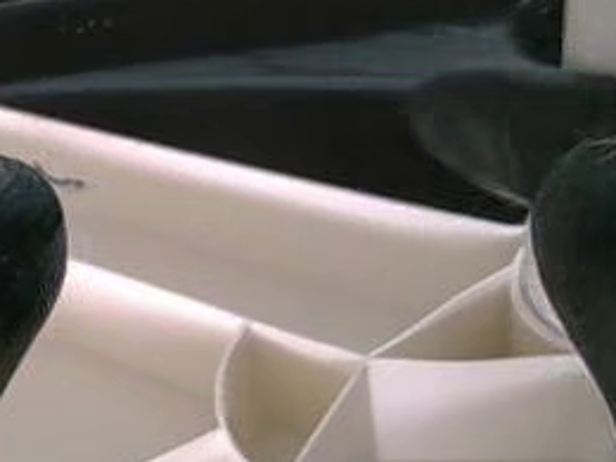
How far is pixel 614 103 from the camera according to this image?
0.171 metres

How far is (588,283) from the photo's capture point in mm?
94

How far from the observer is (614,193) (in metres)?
0.089

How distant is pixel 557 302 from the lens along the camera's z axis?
0.341 ft

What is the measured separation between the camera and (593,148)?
3.93 inches
